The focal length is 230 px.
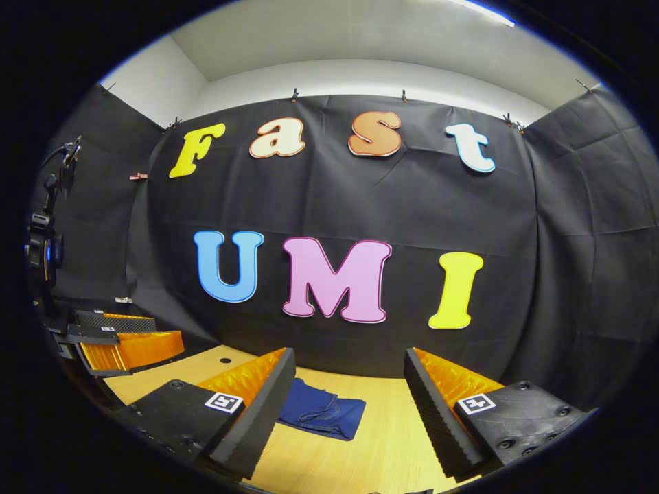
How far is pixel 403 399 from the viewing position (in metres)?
0.537

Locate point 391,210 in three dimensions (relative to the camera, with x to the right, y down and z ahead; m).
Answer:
(0.208, -0.139, 0.712)

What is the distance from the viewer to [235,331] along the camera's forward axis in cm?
83.5

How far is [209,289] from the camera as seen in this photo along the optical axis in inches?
32.87

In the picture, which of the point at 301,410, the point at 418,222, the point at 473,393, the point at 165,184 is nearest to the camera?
the point at 473,393

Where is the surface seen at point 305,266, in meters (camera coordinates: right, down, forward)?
(-0.082, 0.076, 0.752)

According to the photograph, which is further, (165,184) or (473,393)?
(165,184)

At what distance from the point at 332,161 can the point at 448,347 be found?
89.2 cm

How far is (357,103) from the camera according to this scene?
77.7 centimetres

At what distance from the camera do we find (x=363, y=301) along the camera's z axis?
2.318ft

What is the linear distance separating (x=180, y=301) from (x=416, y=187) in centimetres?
120.2

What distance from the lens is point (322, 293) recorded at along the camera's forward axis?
0.736 m

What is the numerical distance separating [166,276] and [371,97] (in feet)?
4.576

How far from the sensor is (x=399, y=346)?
0.681m

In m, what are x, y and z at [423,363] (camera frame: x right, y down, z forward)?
(0.053, 0.077, 0.102)

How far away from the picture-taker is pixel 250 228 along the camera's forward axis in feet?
2.646

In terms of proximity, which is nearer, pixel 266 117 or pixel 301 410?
pixel 301 410

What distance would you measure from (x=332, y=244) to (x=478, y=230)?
1.724 feet

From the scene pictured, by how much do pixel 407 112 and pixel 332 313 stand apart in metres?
0.966

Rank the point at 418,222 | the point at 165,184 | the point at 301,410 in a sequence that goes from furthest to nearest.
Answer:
the point at 165,184 > the point at 418,222 > the point at 301,410

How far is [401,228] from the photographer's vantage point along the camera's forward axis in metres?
0.701

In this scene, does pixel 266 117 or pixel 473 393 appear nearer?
pixel 473 393

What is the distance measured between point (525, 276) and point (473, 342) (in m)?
0.353
